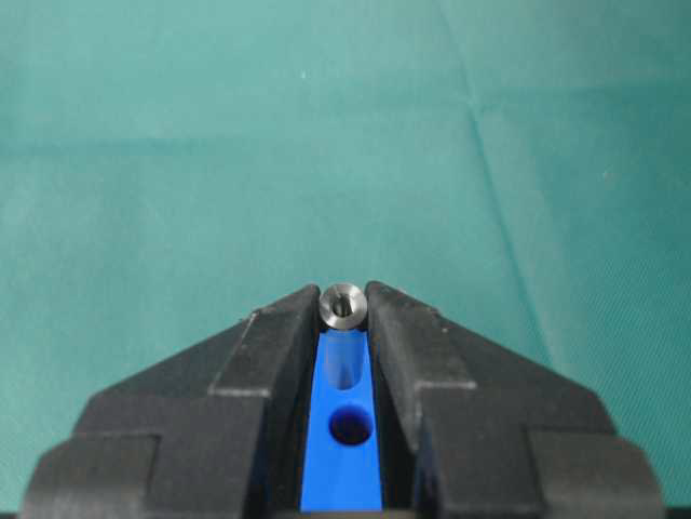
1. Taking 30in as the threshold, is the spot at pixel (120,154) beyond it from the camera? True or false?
False
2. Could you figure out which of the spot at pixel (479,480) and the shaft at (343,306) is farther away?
I think the shaft at (343,306).
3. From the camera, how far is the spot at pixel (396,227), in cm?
Depth: 27.6cm.
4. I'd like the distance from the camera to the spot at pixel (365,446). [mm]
192mm.
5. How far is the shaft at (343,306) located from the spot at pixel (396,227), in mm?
Roughly 120mm.
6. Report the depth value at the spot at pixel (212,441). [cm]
Roughly 7.7cm from the viewpoint.
